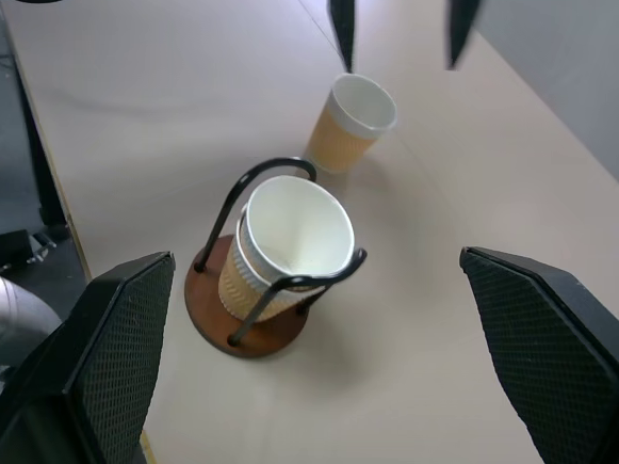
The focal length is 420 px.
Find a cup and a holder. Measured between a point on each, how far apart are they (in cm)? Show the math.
Cup: at (355, 98), depth ≈ 43.3 cm
Holder: at (241, 338), depth ≈ 32.2 cm
Gap across the image ≈ 23.9 cm
Depth gap = 43.3 - 32.2 = 11.1 cm
Distance = √(gap across the image² + depth gap²) = √(23.9² + 11.1²) = 26.4 cm
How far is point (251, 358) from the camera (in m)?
0.32
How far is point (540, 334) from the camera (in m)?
0.07
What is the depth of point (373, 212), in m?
0.45
